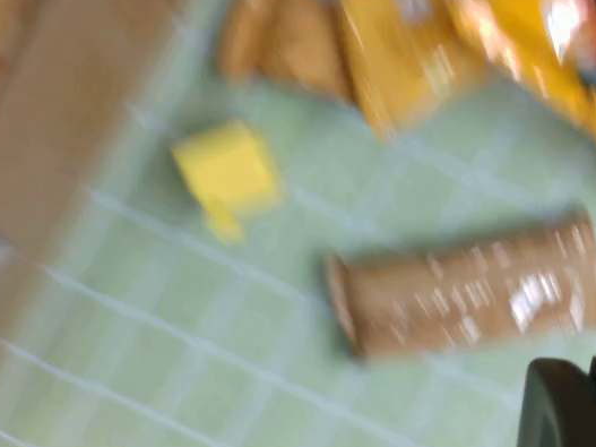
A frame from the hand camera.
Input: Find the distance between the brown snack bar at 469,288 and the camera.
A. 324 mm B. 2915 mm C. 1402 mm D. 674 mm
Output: A.
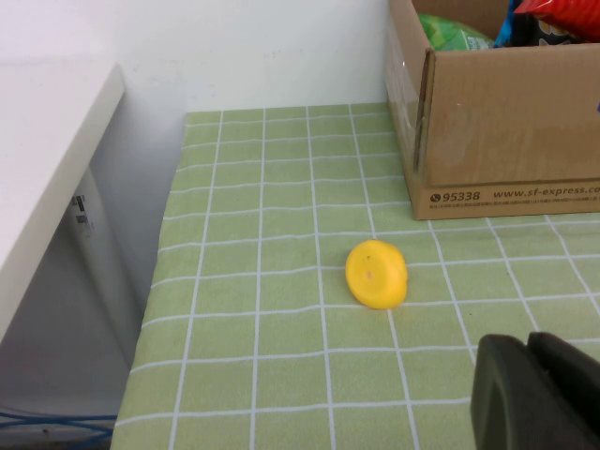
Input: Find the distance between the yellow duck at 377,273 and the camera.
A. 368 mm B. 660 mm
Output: A.
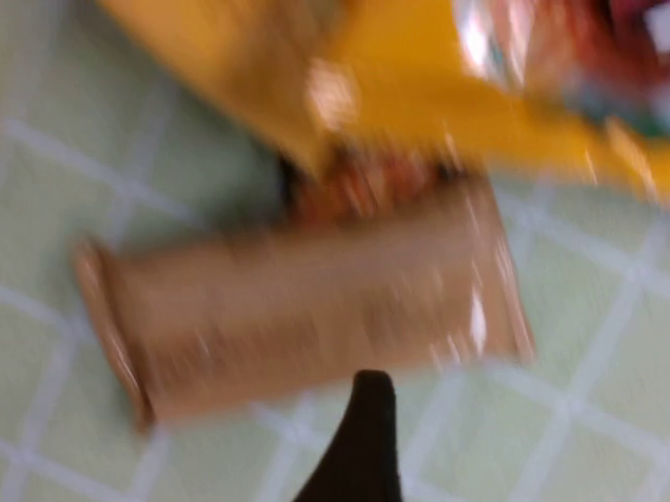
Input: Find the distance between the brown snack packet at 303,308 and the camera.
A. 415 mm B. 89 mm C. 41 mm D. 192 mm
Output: D.
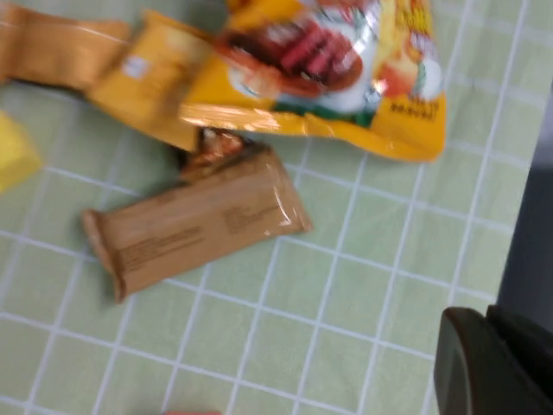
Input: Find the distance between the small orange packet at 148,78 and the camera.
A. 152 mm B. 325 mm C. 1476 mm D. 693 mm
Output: B.
